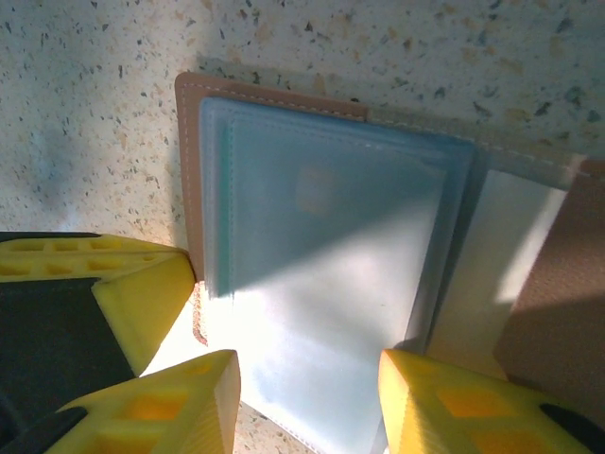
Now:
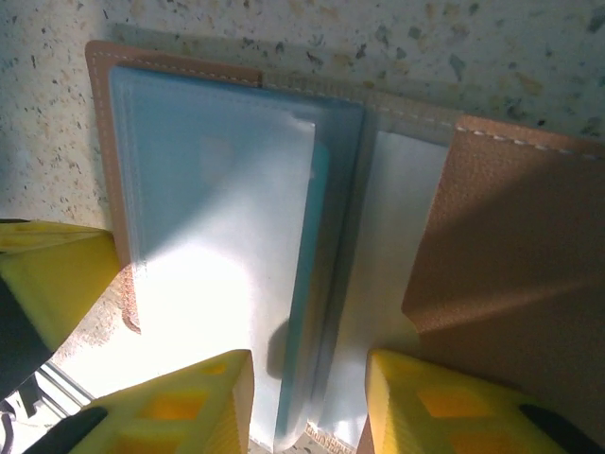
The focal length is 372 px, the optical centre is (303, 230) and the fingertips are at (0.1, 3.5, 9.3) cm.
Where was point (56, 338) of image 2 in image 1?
[141, 364]
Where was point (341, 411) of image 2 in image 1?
out of view
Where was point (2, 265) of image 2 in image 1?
[99, 292]
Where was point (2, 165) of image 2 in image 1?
[61, 169]
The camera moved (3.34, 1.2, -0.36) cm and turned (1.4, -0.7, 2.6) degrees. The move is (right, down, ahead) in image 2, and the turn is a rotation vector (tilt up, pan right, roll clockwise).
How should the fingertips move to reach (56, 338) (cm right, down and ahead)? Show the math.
Match in image 1: (141, 364)
Lens distortion: small
Corrected for the turn = (141, 364) rotated by (-1.4, 0.7, -2.6) degrees = (151, 381)
Parallax in x = 151 - 56 = 95 px
Pixels from centre = 151 - 303 = -152 px
Depth = (focal length * move right - pixels from centre * move ahead) / parallax = (372 * 3.34 - (-152) * (-0.36)) / 95 = (1242.48 - 54.72) / 95 = 1187.76 / 95 = 12.5 cm
Right of the camera ~ -8.5 cm
Down from the camera ~ 3.7 cm
Offset = (right, down, depth) - fingertips = (-8.5, 3.7, 12.5) - (0.1, 3.5, 9.3) = (-8.6, 0.2, 3.2) cm
Would closing now pinch that exact spot? no
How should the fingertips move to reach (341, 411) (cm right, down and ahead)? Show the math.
Match in image 1: out of view, so can't triangulate
Depth ~ 10.3 cm
Right of the camera = (x - centre x) * depth / focal length = (341 - 303) * 10.3 / 372 = 1.1 cm
Down from the camera = (y - centre y) * depth / focal length = (411 - 230) * 10.3 / 372 = 5.0 cm
Offset = (right, down, depth) - fingertips = (1.1, 5.0, 10.3) - (0.1, 3.5, 9.3) = (1.0, 1.5, 1.0) cm
Would closing now pinch that exact spot? no
